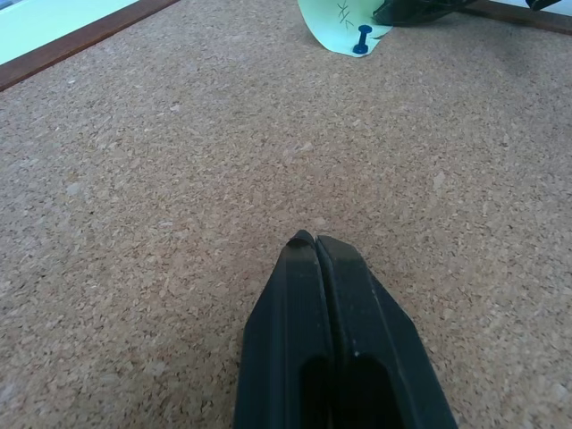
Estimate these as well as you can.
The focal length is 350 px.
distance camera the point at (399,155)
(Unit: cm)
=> 13.1 cm
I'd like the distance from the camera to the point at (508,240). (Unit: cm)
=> 10.8 cm
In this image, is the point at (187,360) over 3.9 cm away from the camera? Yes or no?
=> yes
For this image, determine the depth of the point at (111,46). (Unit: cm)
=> 18.5 cm
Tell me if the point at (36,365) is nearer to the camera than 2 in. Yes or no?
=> no
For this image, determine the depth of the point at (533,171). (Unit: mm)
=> 125 mm
